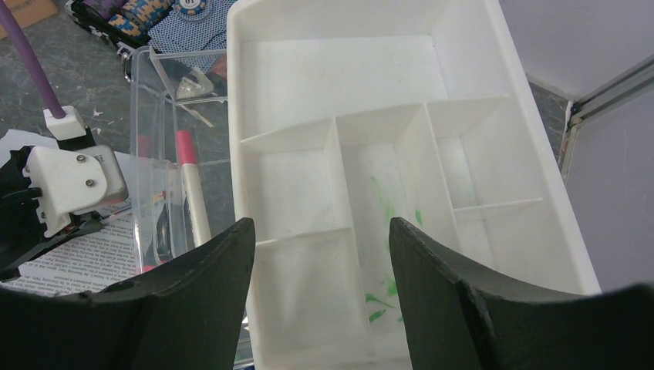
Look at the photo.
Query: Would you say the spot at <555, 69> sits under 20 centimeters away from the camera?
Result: no
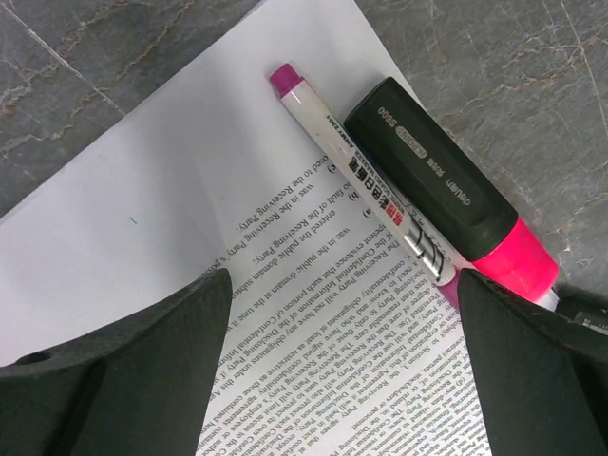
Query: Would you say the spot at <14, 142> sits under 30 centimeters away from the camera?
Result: yes
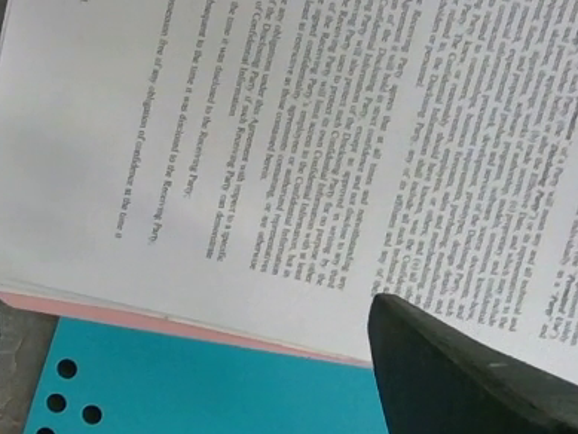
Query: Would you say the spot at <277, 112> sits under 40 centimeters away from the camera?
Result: yes
